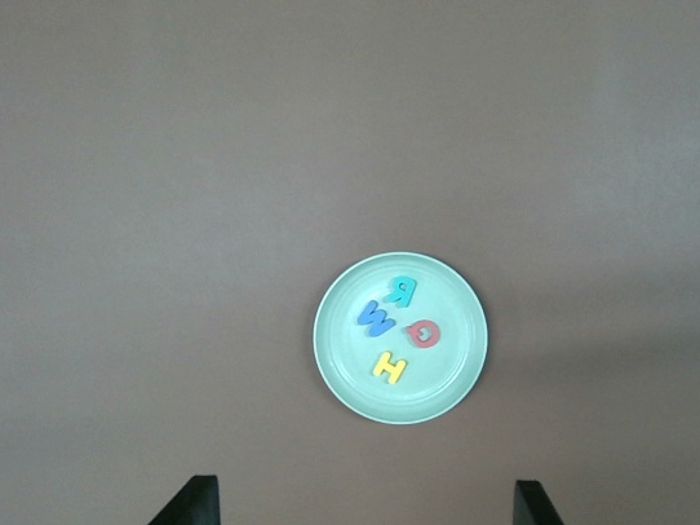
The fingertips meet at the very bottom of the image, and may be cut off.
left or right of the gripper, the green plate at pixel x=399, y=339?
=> right
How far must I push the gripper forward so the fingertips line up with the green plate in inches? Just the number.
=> 17.0
